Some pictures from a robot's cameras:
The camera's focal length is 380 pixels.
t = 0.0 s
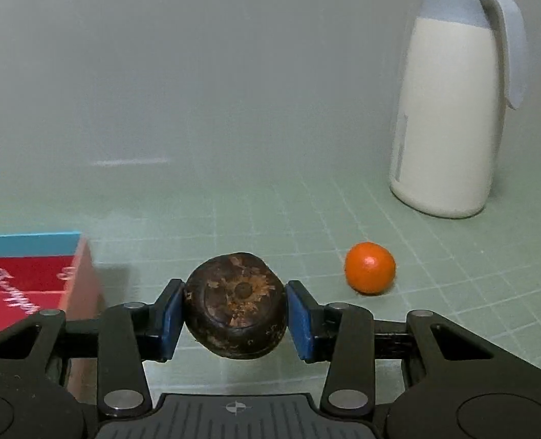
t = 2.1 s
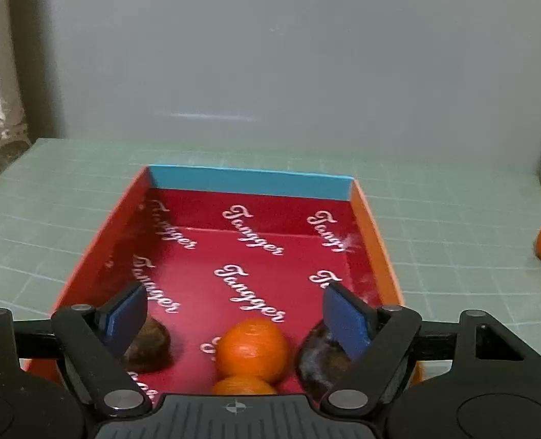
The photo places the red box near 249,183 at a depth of twenty-nine centimetres.
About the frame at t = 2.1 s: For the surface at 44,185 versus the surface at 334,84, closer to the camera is the surface at 44,185.
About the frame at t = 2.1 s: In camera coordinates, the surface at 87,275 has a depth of nineteen centimetres.
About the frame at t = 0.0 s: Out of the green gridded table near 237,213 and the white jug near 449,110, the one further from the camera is the green gridded table.
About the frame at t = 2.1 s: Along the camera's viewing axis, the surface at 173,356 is twenty-one centimetres out.
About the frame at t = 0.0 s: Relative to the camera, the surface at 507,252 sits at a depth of thirty-four centimetres.
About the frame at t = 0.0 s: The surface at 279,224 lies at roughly thirty-eight centimetres from the camera.
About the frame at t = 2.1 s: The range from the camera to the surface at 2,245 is twenty-seven centimetres.
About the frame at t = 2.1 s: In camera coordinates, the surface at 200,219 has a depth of thirty-one centimetres.
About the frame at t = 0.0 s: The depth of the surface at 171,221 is thirty-nine centimetres.
